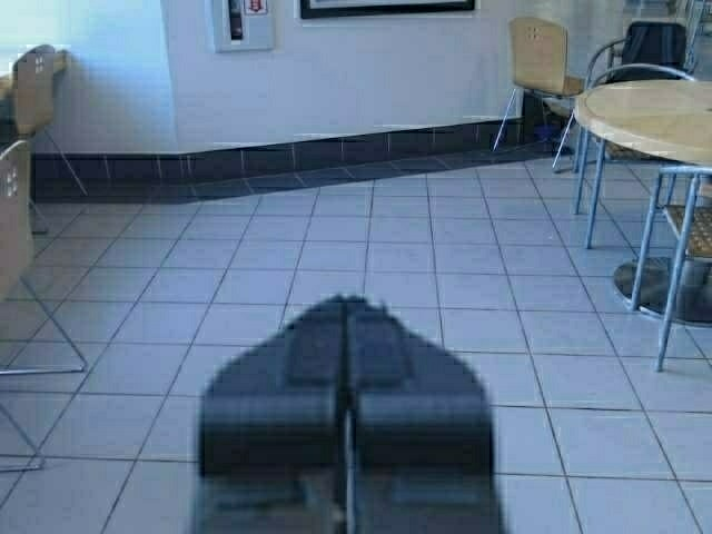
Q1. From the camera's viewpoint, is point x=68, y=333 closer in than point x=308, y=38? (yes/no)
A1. yes

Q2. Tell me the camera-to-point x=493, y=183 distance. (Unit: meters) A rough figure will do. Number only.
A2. 3.4

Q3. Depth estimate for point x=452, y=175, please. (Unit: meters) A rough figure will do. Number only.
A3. 3.5

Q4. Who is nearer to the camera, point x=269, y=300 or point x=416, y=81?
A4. point x=269, y=300

